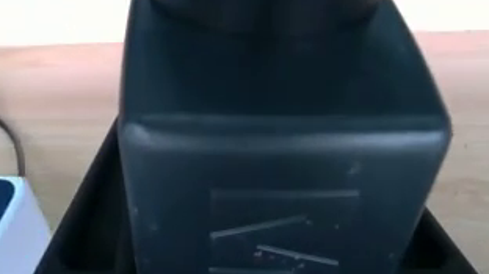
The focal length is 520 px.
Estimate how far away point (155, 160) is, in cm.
5.5
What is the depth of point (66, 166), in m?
0.364
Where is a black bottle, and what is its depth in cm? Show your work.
Pixel: (286, 126)
Opposite edges: (121, 110), (444, 110)
Size in the image = 444 - 121 = 323 px
Real size: about 3.5 cm
Distance = focal length * real size / size in the image = 520 * 3.5 / 323 = 5.6 cm
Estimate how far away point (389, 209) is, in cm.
6.0
